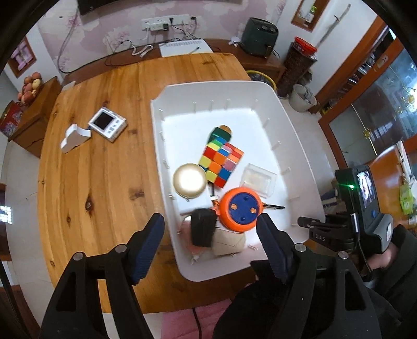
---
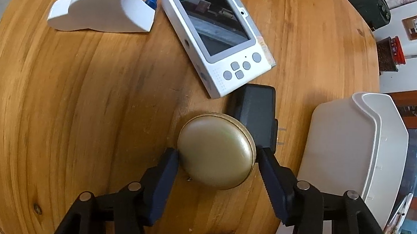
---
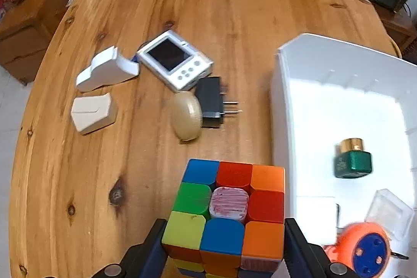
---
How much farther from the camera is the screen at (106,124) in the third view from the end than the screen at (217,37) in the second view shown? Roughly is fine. 17cm
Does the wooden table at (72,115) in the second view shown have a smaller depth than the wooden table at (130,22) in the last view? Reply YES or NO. YES
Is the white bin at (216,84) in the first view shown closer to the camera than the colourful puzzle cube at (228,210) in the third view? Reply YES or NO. NO
